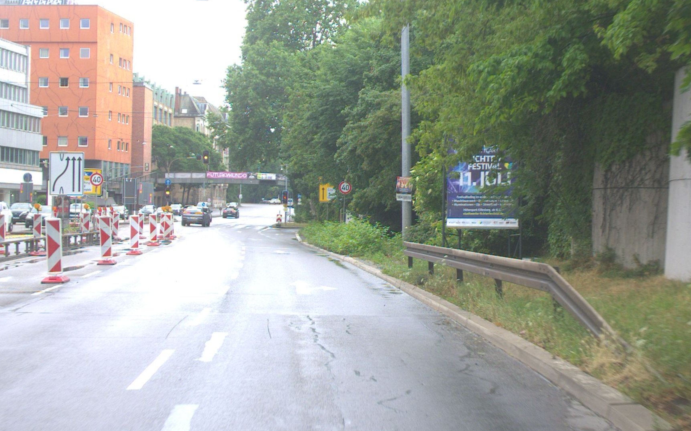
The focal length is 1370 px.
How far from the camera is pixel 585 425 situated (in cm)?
945

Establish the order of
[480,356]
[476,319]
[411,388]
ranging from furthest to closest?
[476,319] > [480,356] > [411,388]

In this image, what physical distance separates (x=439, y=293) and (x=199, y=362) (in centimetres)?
1064

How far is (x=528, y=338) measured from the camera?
49.2ft

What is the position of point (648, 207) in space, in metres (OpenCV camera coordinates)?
(4.73, -0.12, 21.34)

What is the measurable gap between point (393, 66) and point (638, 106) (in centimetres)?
3732

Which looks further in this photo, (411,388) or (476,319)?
(476,319)

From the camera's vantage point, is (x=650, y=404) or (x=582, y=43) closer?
(x=650, y=404)

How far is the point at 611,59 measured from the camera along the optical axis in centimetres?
2046

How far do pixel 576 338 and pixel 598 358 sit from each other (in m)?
1.36

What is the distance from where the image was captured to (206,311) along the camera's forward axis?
63.5 feet

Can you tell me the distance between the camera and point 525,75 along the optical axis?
1822 cm

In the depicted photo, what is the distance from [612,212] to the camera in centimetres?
2250

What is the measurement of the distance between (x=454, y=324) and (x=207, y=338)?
4074 mm

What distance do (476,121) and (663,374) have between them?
13.8m

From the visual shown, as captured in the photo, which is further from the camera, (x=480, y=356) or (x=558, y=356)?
(x=480, y=356)

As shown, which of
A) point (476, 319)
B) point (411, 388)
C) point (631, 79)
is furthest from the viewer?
point (631, 79)

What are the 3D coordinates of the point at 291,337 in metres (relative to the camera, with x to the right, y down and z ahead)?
(-0.61, 1.38, 15.58)

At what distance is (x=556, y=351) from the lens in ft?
44.0

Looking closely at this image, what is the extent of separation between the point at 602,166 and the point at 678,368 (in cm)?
1289

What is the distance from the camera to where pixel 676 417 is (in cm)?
929

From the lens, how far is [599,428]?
9.46 meters

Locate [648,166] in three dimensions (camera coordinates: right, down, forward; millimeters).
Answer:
(4731, -768, 21384)
